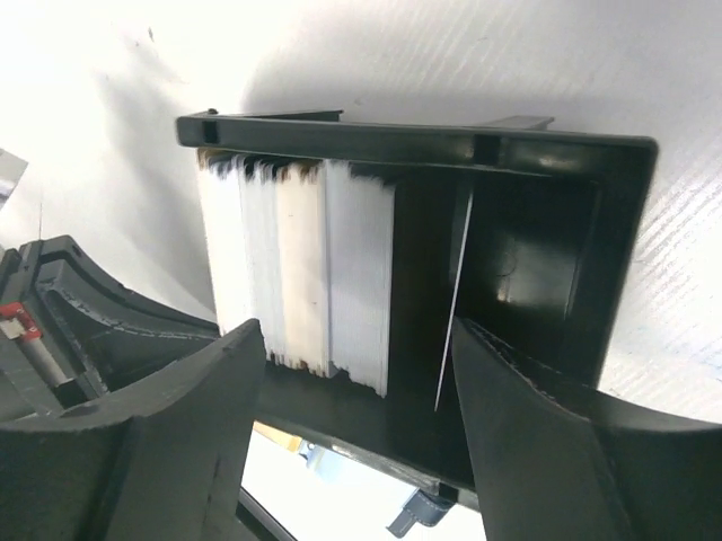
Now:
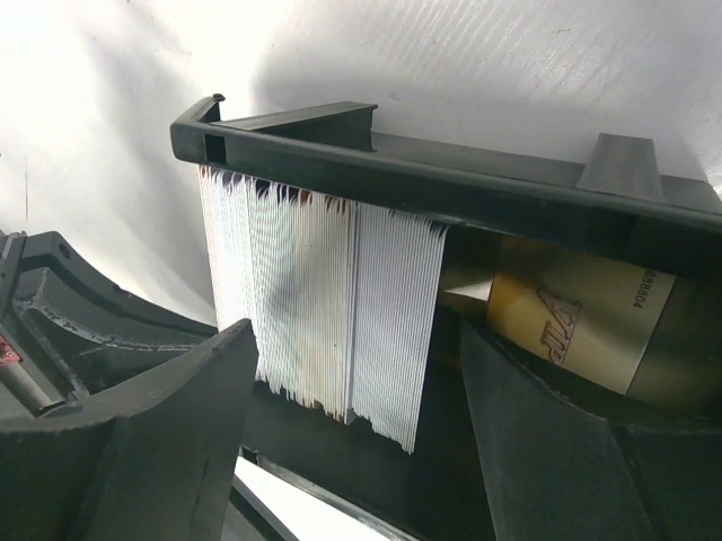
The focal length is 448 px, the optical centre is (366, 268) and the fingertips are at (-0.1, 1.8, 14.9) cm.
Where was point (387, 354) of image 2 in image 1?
[358, 307]
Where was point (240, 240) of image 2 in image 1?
[234, 220]
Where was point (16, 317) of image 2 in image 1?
[38, 297]
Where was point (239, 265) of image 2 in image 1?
[232, 243]
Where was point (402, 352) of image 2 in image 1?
[370, 303]
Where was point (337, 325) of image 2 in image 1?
[315, 284]
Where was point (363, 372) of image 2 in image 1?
[340, 326]
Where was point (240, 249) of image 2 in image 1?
[233, 227]
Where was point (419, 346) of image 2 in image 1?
[383, 297]
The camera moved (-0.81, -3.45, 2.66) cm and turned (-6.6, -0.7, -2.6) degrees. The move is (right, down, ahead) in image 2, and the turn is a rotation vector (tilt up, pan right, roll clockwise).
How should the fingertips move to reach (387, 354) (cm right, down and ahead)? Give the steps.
Match in image 1: (358, 307)
Lens distortion: small
With the camera's turn undone = (358, 307) rotated by (6.6, 0.7, 2.6) degrees = (363, 255)
Parallax in y = 255 - 354 = -99 px
Pixels from centre = 255 - 268 = -13 px
Depth = (focal length · move down - pixels from centre · move ahead) / parallax = (448 · (-3.45) - (-13) · 2.66) / (-99) = (-1545.6 - (-34.58)) / (-99) = -1511.02 / (-99) = 15.3 cm
Right of the camera = (x - centre x) · depth / focal length = (387 - 366) · 15.3 / 448 = 0.7 cm
Down from the camera = (y - centre y) · depth / focal length = (354 - 268) · 15.3 / 448 = 2.9 cm
From the fingertips = (right, down, depth) - fingertips = (0.7, 2.9, 15.3) - (-0.1, 1.8, 14.9) = (0.8, 1.1, 0.4) cm
Is that point where the fingertips would close? maybe
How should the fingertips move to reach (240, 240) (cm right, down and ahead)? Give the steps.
Match in image 1: (234, 220)
Lens distortion: small
With the camera's turn undone = (234, 220) rotated by (6.6, 0.7, 2.6) degrees = (241, 161)
Parallax in y = 161 - 240 = -79 px
Pixels from centre = 161 - 268 = -107 px
Depth = (focal length · move down - pixels from centre · move ahead) / parallax = (448 · (-3.45) - (-107) · 2.66) / (-79) = (-1545.6 - (-284.62)) / (-79) = -1260.98 / (-79) = 16.0 cm
Right of the camera = (x - centre x) · depth / focal length = (240 - 366) · 16.0 / 448 = -4.5 cm
Down from the camera = (y - centre y) · depth / focal length = (240 - 268) · 16.0 / 448 = -1.0 cm
From the fingertips = (right, down, depth) - fingertips = (-4.5, -1.0, 16.0) - (-0.1, 1.8, 14.9) = (-4.4, -2.8, 1.1) cm
Is that point where the fingertips would close? no
